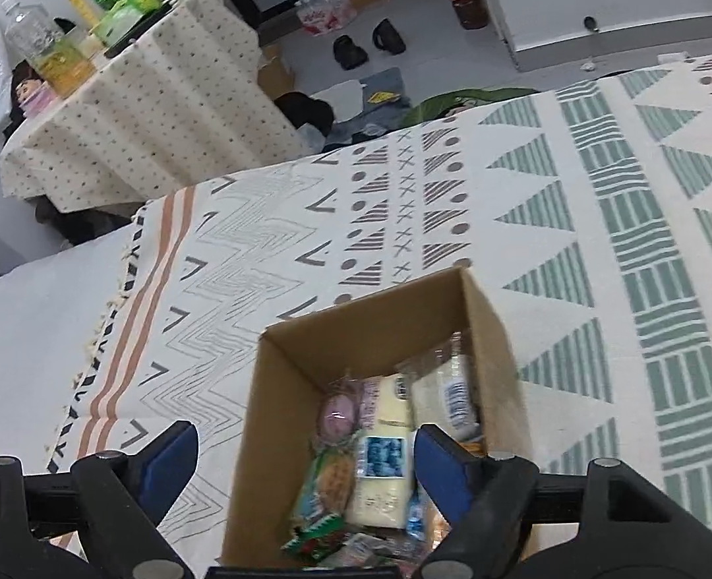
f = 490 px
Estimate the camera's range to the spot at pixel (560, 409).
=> Approximately 0.309 meters
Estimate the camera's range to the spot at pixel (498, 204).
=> Approximately 0.459 meters
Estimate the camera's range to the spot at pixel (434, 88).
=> Approximately 1.546 meters
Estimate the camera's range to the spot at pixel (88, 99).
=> Approximately 0.692 meters
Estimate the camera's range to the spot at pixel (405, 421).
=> Approximately 0.321 meters
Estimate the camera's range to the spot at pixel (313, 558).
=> Approximately 0.275 meters
